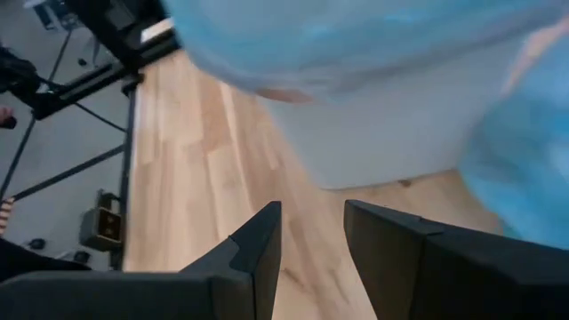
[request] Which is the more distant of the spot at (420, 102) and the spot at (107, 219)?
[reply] The spot at (107, 219).
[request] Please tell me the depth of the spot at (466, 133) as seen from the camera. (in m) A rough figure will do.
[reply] 0.25 m.
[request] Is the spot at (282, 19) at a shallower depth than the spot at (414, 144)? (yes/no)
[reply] Yes.
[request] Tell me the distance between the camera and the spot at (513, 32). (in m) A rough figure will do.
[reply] 0.15 m.
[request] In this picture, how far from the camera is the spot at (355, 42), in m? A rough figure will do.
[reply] 0.15 m.
